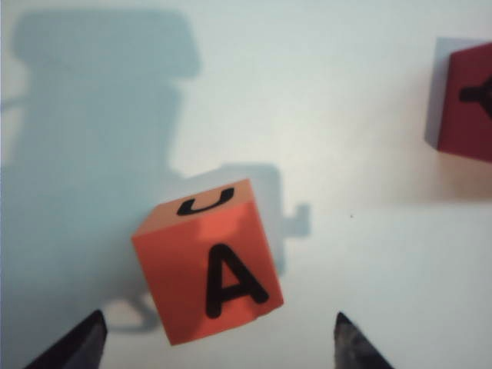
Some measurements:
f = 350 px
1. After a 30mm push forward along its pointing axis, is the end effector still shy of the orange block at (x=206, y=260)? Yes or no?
Yes.
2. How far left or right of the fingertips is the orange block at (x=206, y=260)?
Left by 1.0cm.
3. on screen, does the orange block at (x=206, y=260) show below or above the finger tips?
Above.
